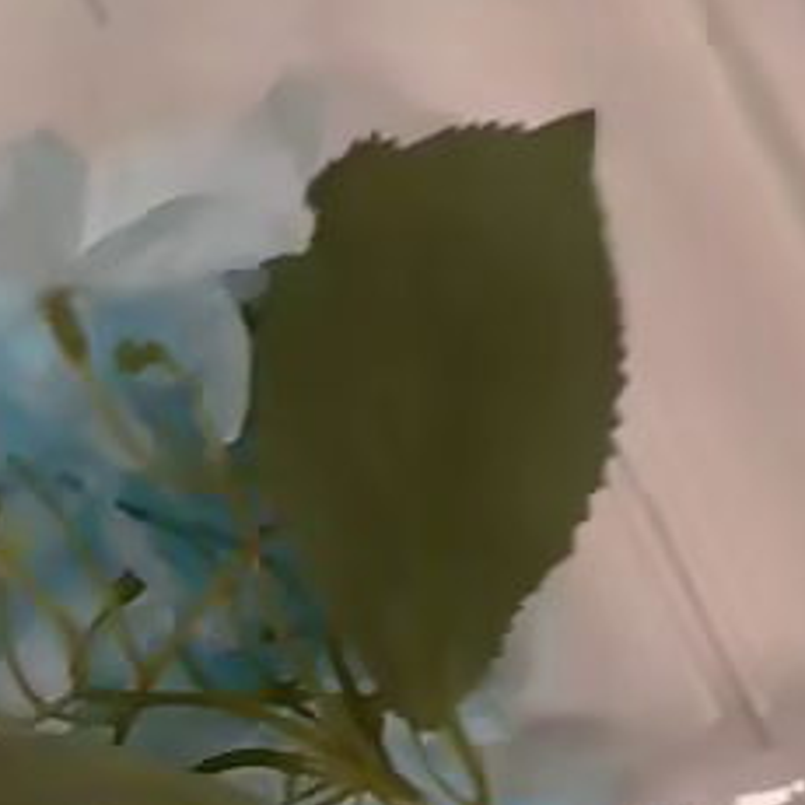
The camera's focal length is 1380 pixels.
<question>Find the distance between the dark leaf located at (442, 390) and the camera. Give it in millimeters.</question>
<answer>Maybe 262 mm.</answer>
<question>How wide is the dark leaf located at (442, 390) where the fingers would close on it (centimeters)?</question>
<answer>7.0 cm wide.</answer>
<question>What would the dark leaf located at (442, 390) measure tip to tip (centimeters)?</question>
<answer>I make the dark leaf located at (442, 390) about 10.6 cm.</answer>
